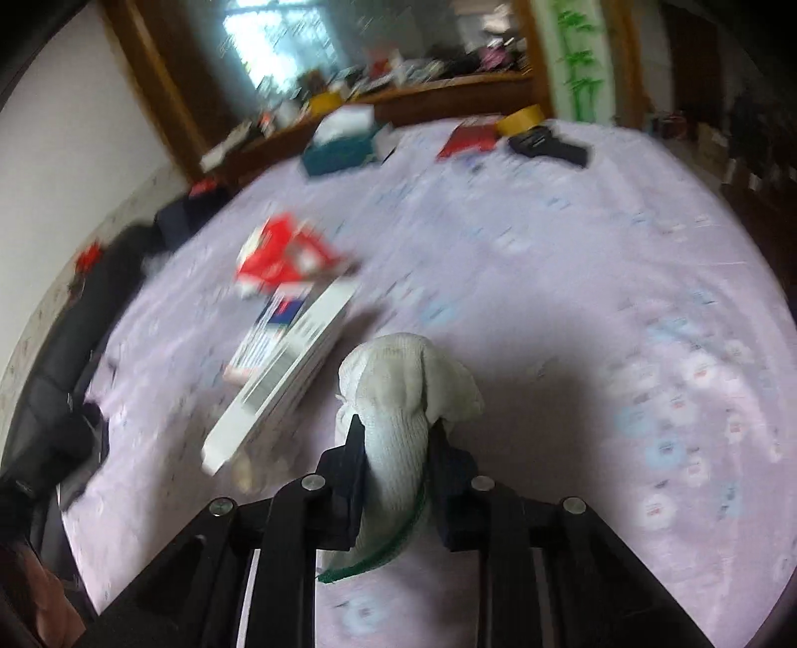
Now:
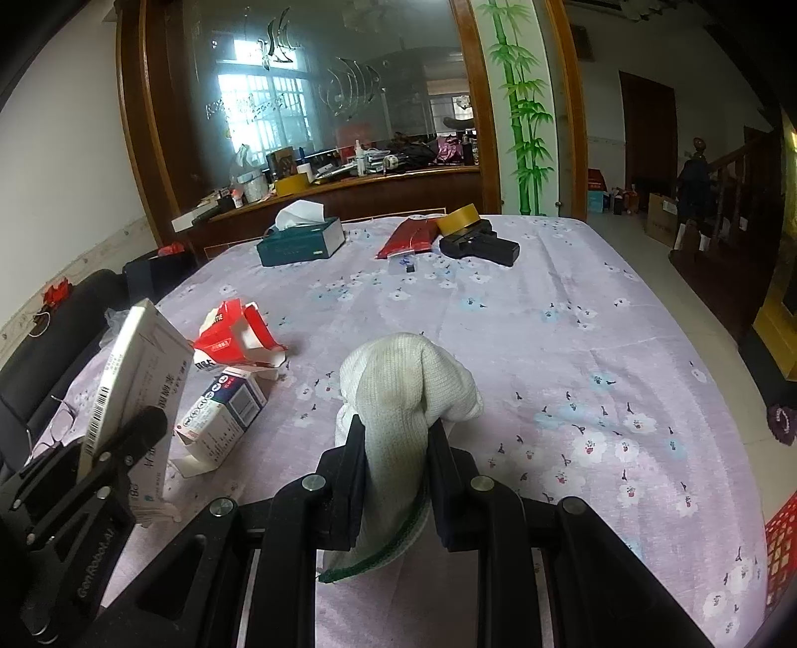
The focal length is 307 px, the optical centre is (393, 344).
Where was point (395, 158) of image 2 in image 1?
[439, 65]
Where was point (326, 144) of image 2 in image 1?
[354, 64]
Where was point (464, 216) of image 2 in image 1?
[528, 117]
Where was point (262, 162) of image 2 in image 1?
[288, 90]
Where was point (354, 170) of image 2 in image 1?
[394, 80]
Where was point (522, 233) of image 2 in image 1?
[590, 138]
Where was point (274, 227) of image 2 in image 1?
[315, 142]
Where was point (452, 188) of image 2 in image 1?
[501, 96]
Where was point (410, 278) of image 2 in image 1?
[480, 177]
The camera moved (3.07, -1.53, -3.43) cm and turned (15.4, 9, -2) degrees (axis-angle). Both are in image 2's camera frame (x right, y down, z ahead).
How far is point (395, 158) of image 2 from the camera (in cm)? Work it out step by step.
In image 1: (439, 65)
Lens distortion: too large to triangulate
Depth by eye ~ 68.9 cm
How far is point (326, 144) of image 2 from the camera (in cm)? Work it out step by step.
In image 1: (354, 64)
Lens distortion: too large to triangulate
Depth by eye ~ 84.3 cm
